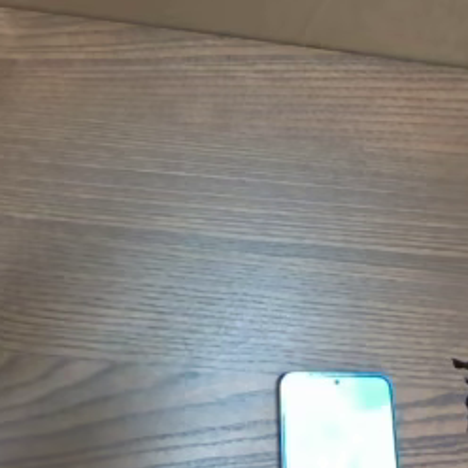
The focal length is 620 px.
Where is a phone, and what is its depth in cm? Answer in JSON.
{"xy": [338, 404], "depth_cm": 39.7}
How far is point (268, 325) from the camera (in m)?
0.418
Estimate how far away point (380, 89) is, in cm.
49.2
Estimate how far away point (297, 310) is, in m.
0.423
